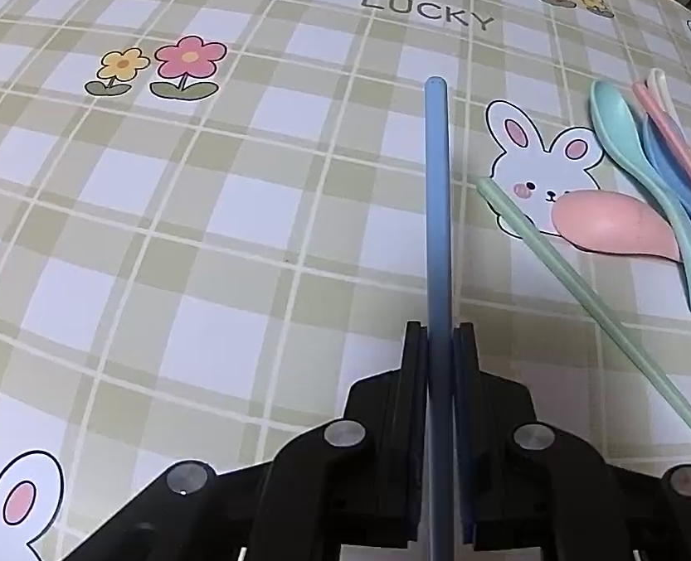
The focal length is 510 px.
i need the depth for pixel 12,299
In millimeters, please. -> Looks like 182 mm.
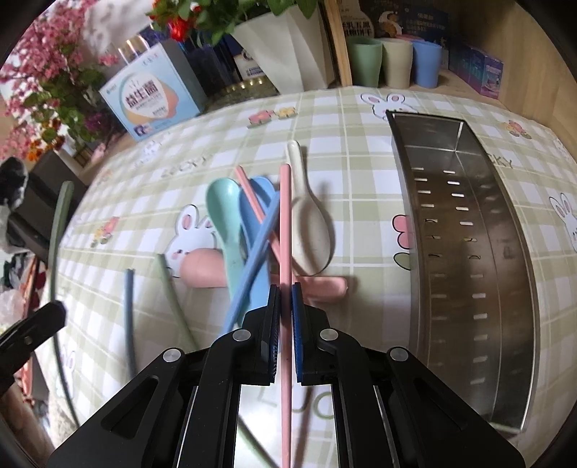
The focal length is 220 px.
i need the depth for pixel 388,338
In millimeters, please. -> Looks like 122 mm.
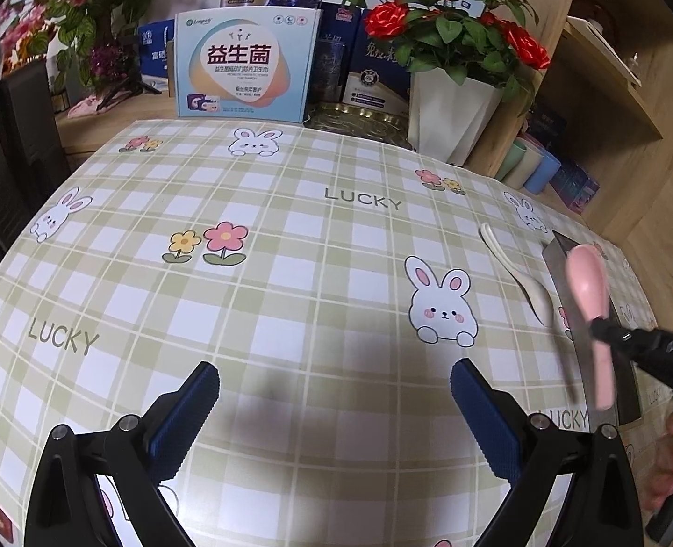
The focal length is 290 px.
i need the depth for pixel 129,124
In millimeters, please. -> Looks like 447 mm.
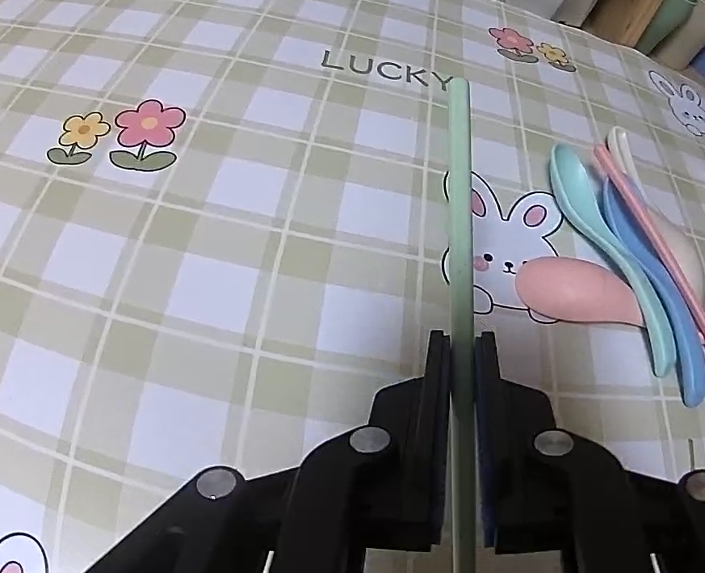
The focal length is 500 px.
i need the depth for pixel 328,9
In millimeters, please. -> Looks like 340 mm.
